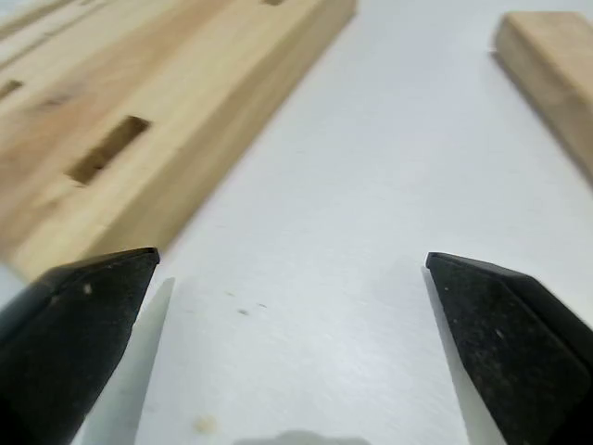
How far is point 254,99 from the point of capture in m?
0.142

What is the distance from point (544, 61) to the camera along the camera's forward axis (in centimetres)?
13.7

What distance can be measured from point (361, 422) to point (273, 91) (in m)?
0.155

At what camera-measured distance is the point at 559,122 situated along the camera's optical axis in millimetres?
133

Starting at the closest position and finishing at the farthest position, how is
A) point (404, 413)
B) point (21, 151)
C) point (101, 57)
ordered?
point (404, 413) < point (21, 151) < point (101, 57)

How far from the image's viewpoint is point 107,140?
118mm

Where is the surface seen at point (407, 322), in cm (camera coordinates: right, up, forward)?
(3.8, -2.8, 9.6)

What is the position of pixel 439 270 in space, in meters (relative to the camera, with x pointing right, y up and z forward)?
(0.045, -0.010, 0.087)

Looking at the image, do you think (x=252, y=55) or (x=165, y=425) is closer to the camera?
(x=165, y=425)

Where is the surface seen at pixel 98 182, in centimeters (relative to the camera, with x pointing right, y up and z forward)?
(-7.4, 2.1, 10.6)

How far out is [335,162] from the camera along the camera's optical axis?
0.136 m

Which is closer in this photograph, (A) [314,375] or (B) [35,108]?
(A) [314,375]

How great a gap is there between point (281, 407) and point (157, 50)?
0.181m

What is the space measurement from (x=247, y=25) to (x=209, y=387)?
6.99 inches

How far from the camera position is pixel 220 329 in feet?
0.329

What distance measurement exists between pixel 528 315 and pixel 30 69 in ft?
0.836

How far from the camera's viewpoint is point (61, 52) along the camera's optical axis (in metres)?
0.167

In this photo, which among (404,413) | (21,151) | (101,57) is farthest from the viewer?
(101,57)

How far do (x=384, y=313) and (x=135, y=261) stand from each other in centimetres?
8.2

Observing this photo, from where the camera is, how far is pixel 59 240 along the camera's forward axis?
0.309 ft

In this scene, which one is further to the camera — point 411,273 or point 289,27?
point 289,27

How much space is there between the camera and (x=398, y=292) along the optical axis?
0.102 m
